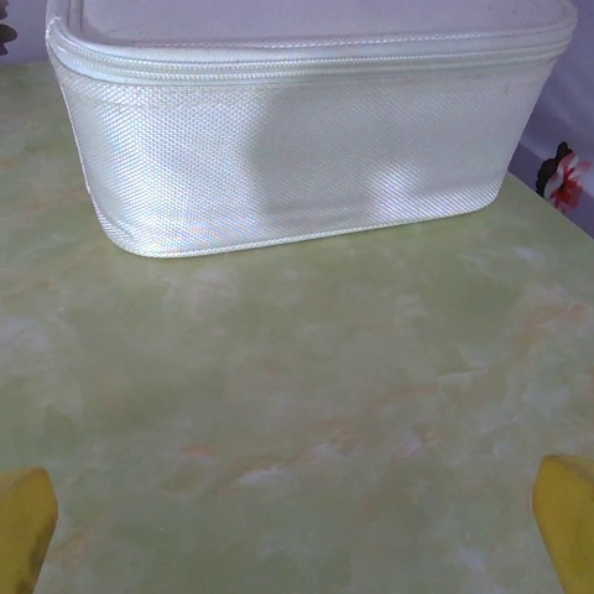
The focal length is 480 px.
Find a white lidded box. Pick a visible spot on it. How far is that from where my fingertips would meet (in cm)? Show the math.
Where the fingertips would meet: pixel (293, 486), depth ≈ 9.3 cm
White lidded box: pixel (306, 124), depth ≈ 18.9 cm
Forward = object depth − fingertip depth = 18.9 − 9.3 = 9.6 cm
Right of the fingertips ≈ 0.7 cm
Down from the fingertips ≈ -10.5 cm
Total distance = √(forward² + right² + down²) = √(9.6² + 0.7² + (-10.5)²) = 14.2 cm
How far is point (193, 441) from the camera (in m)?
0.16
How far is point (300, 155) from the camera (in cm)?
19.9
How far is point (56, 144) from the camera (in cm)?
28.7
